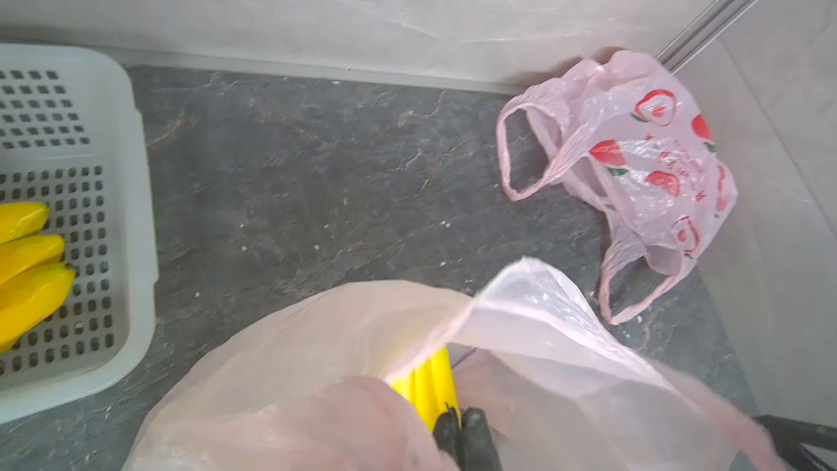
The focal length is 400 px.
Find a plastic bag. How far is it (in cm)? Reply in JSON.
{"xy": [618, 126], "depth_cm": 63.0}
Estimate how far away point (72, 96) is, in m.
0.346
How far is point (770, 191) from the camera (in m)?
0.656
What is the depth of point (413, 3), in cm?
51.9
